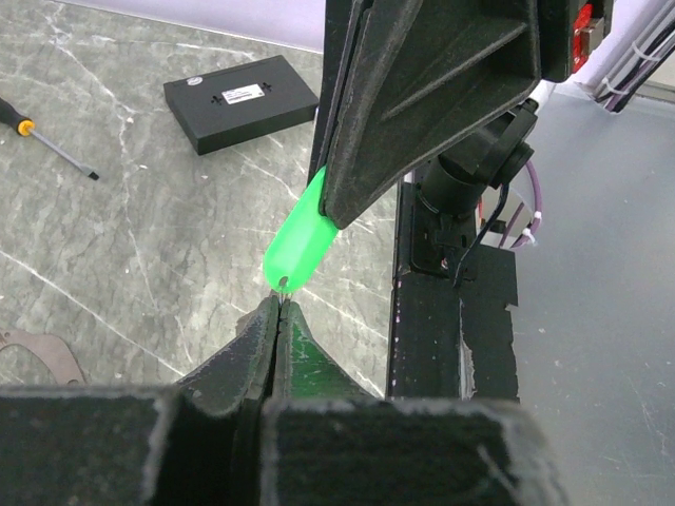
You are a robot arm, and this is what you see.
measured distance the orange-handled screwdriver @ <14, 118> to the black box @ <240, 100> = 245 mm.
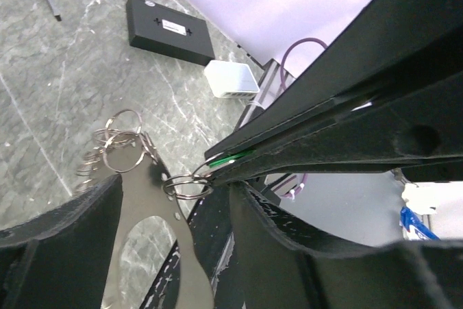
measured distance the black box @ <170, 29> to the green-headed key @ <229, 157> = 454 mm.
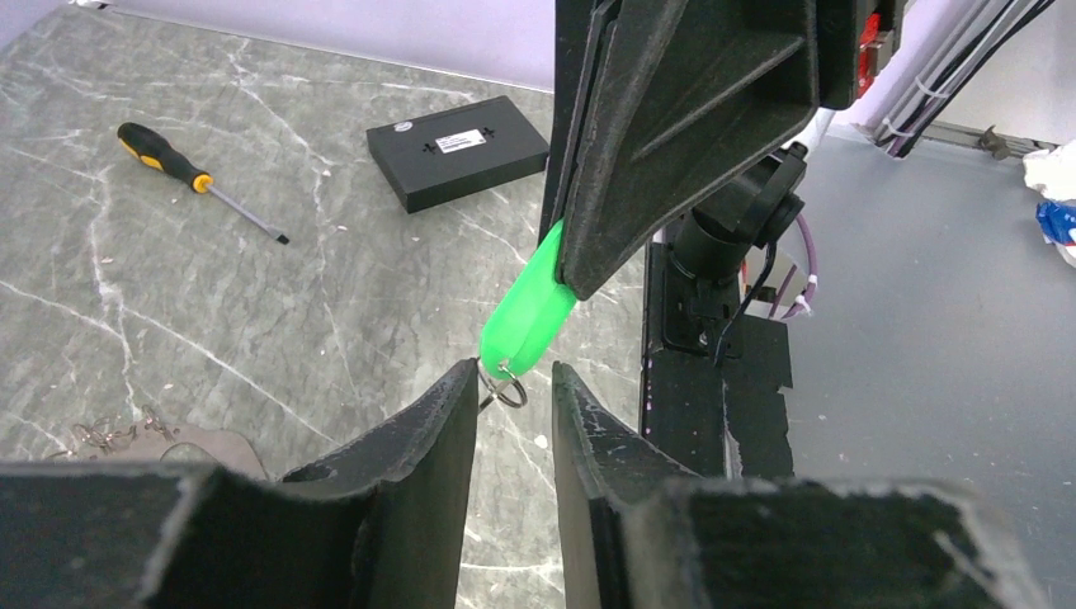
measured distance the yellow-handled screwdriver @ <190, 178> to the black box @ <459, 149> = 245 mm.
